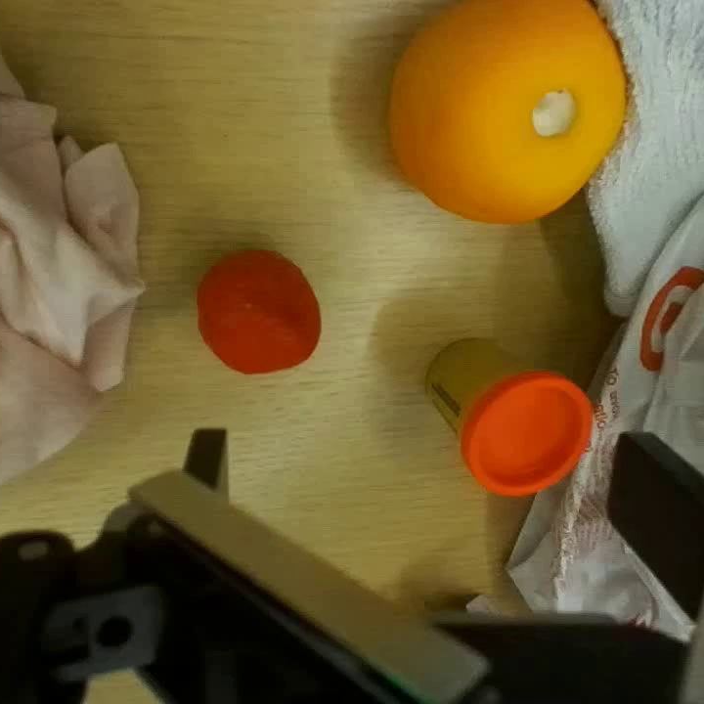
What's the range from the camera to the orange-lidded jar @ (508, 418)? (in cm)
27.0 centimetres
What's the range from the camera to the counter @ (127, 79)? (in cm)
23.9 centimetres
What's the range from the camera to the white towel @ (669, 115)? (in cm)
24.5 centimetres
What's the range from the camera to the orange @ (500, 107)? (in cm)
20.8 centimetres
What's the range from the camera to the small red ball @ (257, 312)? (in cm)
23.7 centimetres
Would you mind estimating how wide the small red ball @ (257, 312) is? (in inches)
1.7 inches
